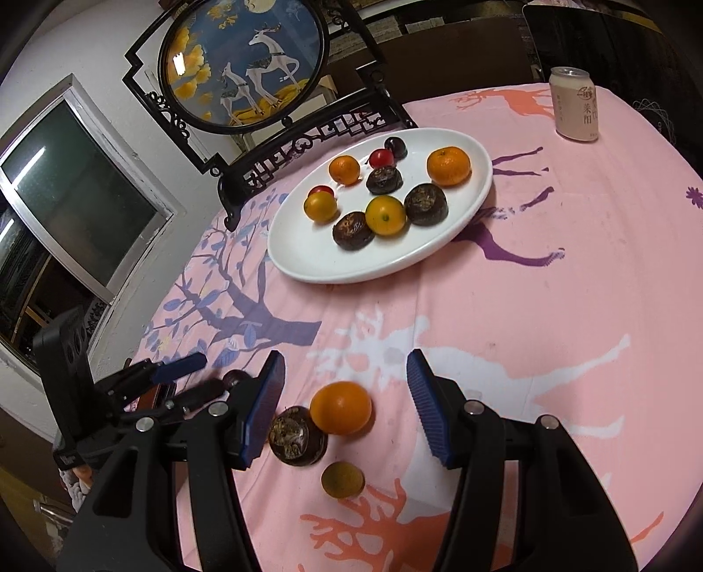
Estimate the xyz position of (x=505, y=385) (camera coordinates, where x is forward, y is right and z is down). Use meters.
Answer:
(0.135, 0.094, 0.058)

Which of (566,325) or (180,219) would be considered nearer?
(566,325)

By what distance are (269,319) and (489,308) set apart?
0.672 ft

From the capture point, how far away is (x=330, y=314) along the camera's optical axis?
0.233 metres

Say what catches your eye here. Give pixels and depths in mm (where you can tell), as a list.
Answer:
- dark purple fruit (235,379)
- dark brown fruit (297,436): 156 mm
- black framed deer screen (242,66): 313 mm
- pale drink can (576,110)
- white plate (308,264): 271 mm
- small olive fruit (343,480): 129 mm

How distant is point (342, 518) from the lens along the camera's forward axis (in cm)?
12.6

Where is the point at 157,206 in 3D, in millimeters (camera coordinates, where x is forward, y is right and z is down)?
(1109, -997, -422)

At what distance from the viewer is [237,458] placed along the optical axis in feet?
0.203

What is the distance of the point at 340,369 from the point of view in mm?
196

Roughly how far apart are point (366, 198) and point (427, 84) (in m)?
0.900

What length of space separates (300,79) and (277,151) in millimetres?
146

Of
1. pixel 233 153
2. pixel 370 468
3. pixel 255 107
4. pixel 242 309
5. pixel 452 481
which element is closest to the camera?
pixel 452 481

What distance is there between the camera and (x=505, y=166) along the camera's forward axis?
235mm

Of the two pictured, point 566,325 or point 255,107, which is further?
point 255,107

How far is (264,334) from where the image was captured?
258mm

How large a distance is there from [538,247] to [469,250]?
0.195ft

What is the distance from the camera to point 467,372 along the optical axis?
0.498 feet

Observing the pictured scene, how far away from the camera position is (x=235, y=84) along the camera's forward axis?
335mm
